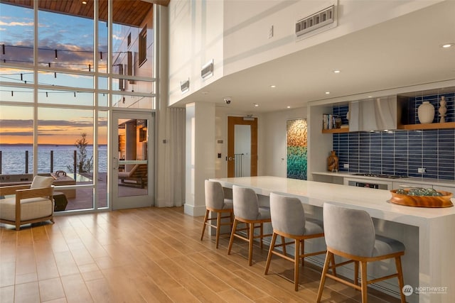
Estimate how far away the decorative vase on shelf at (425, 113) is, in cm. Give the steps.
Edge pixels: (426, 101), (426, 123)
Real size ~ 35.2 cm
Size in the image = 123 - 101 = 22 px
Focal length ~ 330 px
Distance from the camera = focal length * real size / size in the image = 330 * 35.2 / 22 = 528.0 cm
